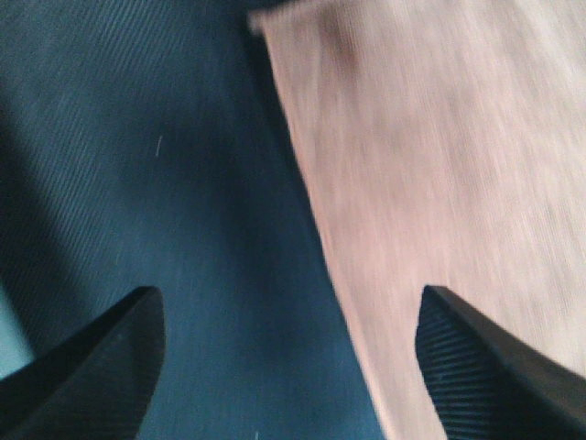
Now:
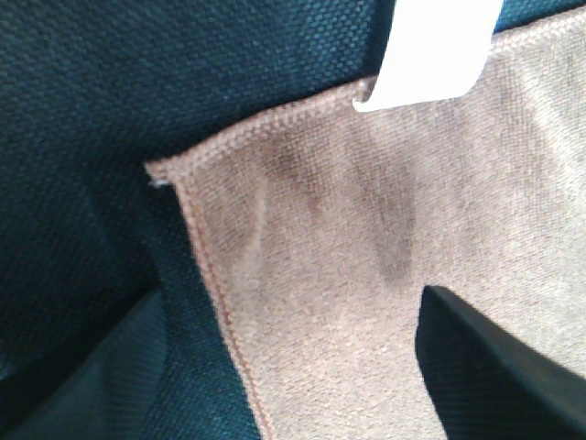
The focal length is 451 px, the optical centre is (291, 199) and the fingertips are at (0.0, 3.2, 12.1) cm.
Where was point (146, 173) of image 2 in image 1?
[247, 20]
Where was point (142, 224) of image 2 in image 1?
[245, 64]
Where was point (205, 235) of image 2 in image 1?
[283, 77]
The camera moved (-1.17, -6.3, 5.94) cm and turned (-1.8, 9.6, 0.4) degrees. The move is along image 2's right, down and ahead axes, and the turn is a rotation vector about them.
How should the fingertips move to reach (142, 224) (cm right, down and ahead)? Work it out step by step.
Same point in image 1: (245, 64)
Lens distortion: small
Corrected for the turn = (245, 64) rotated by (1.8, -9.6, -0.4) degrees = (165, 44)
Disparity in y = 44 - 224 = -180 px
Pixels from centre = 44 - 199 = -155 px
Depth = (focal length * move down - pixels from centre * move ahead) / disparity = (451 * (-6.3) - (-155) * 5.94) / (-180) = (-2841.3 - (-920.7)) / (-180) = -1920.6 / (-180) = 10.7 cm
Right of the camera = (x - centre x) * depth / focal length = (142 - 291) * 10.7 / 451 = -3.5 cm
Down from the camera = (y - centre y) * depth / focal length = (224 - 199) * 10.7 / 451 = 0.6 cm
Offset = (right, down, depth) - fingertips = (-3.5, 0.6, 10.7) - (0.0, 3.2, 12.1) = (-3.5, -2.6, -1.4) cm
Would the fingertips close on that exact spot? no
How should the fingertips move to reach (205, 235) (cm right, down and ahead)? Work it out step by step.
Same point in image 1: (283, 77)
Lens distortion: small
Corrected for the turn = (283, 77) rotated by (1.8, -9.6, -0.4) degrees = (205, 60)
Disparity in y = 60 - 235 = -175 px
Pixels from centre = 60 - 199 = -139 px
Depth = (focal length * move down - pixels from centre * move ahead) / disparity = (451 * (-6.3) - (-139) * 5.94) / (-175) = (-2841.3 - (-825.66)) / (-175) = -2015.64 / (-175) = 11.5 cm
Right of the camera = (x - centre x) * depth / focal length = (205 - 291) * 11.5 / 451 = -2.2 cm
Down from the camera = (y - centre y) * depth / focal length = (235 - 199) * 11.5 / 451 = 0.9 cm
Offset = (right, down, depth) - fingertips = (-2.2, 0.9, 11.5) - (0.0, 3.2, 12.1) = (-2.2, -2.3, -0.6) cm
Would the fingertips close on that exact spot? no
